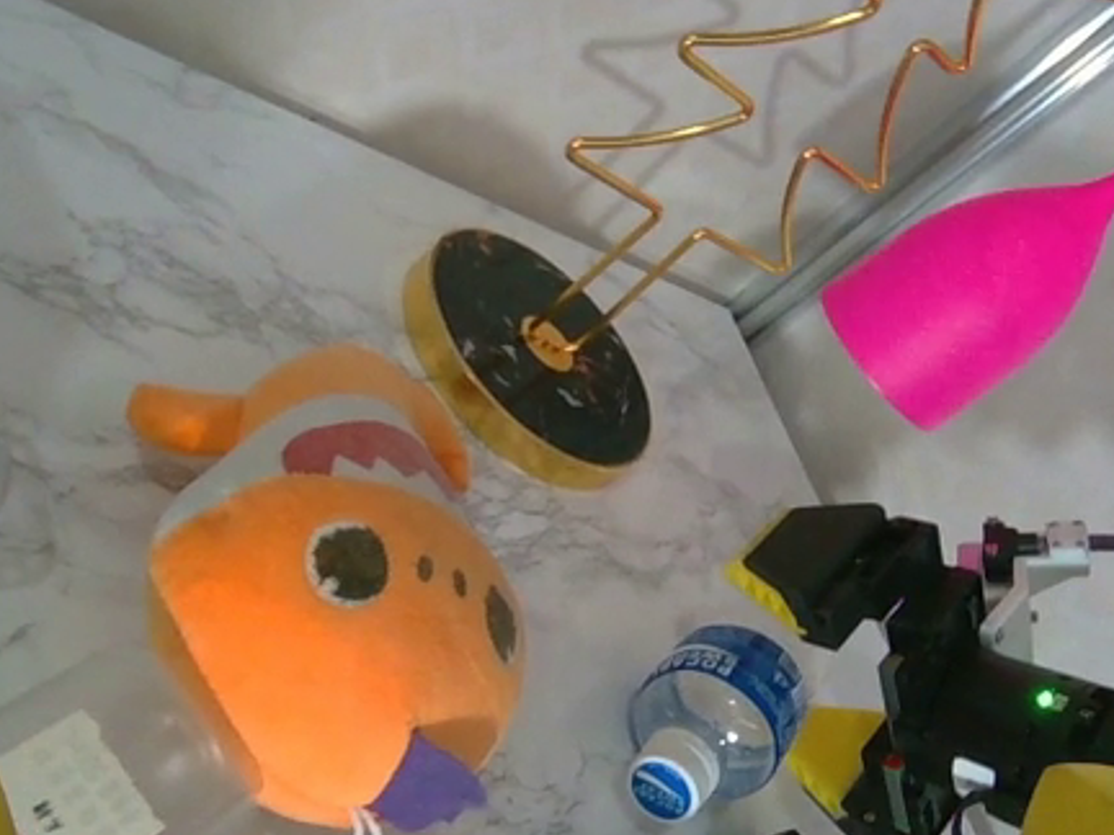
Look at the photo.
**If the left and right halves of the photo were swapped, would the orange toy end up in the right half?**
Yes

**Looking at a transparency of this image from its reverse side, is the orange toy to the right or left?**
Right

